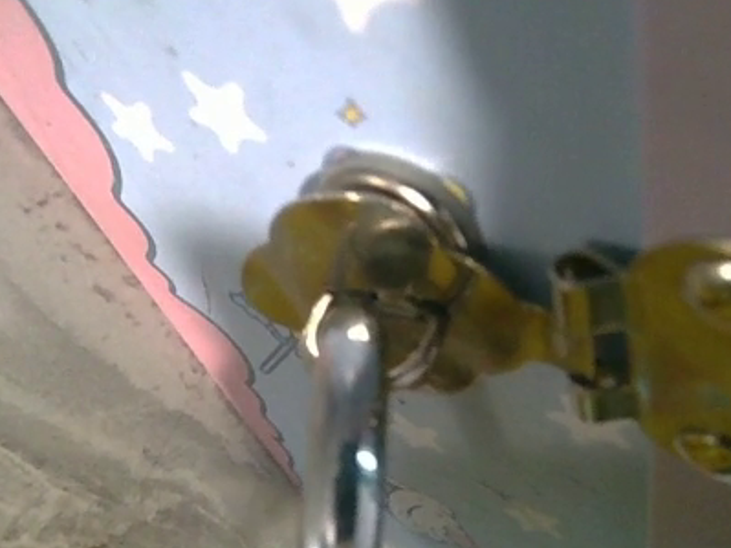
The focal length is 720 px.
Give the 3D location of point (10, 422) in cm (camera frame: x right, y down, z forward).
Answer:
(-3.9, 1.6, 7.4)

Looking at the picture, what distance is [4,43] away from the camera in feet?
0.208

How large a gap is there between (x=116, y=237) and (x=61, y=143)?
0.51 inches

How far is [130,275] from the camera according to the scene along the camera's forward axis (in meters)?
0.085

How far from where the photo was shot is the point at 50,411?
0.079 m

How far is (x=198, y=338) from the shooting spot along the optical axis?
9.2cm

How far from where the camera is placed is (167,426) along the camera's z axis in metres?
0.094

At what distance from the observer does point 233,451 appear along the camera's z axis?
106mm

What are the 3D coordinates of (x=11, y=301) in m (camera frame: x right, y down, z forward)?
(-0.037, 0.003, 0.072)

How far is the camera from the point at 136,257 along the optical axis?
82 mm

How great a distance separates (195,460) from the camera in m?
0.100

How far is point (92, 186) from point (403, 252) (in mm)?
36

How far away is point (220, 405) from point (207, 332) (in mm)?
17

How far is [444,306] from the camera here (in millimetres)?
63

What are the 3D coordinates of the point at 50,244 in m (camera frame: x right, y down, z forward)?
(-0.034, -0.003, 0.075)
